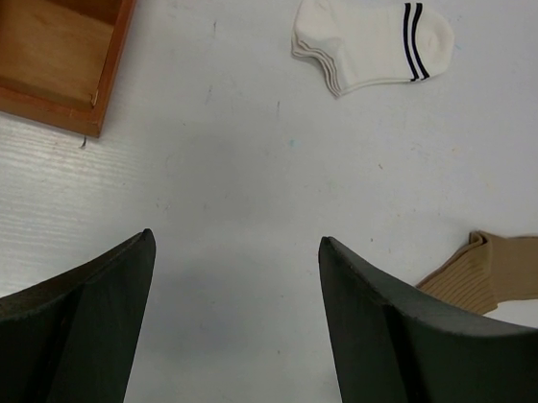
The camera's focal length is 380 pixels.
Turned upside down, would this picture show the tan-brown ribbed sock at column 495, row 269 on the gripper's right?
Answer: no
Measuring the tan-brown ribbed sock at column 495, row 269's sideways offset from the gripper along the camera's left-to-right axis, is it negative or positive?
Answer: positive
